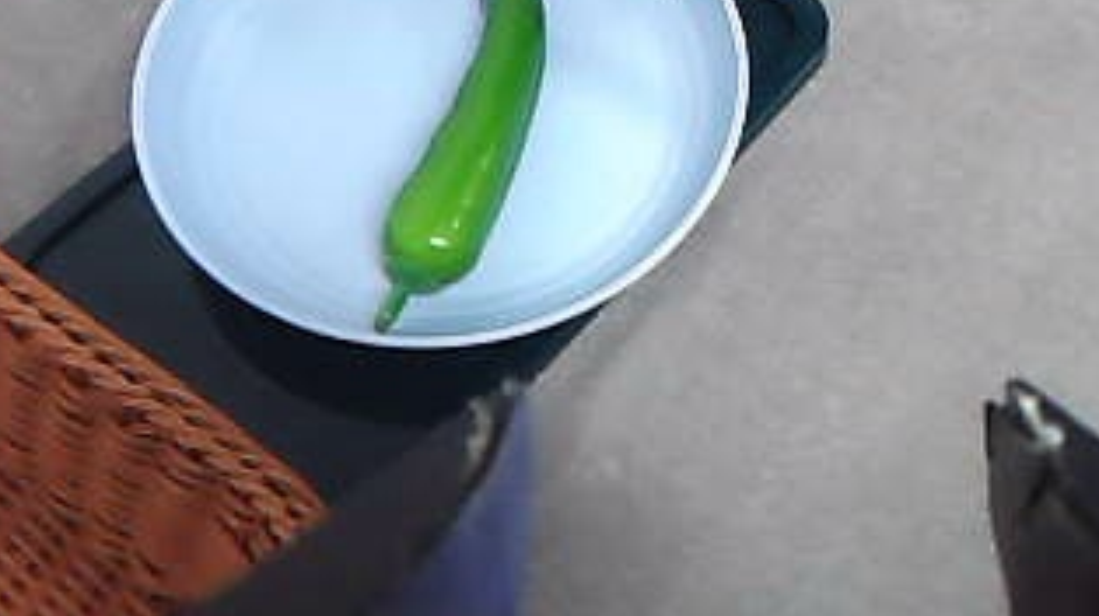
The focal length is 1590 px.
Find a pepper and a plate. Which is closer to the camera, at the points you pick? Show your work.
Pepper: pixel (439, 222), depth ~ 50.2 cm
Plate: pixel (306, 54), depth ~ 56.5 cm
Comparison: 50.2 < 56.5
Closer: pepper
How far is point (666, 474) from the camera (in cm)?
48.3
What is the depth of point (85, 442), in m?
0.439
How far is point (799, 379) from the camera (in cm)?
50.1
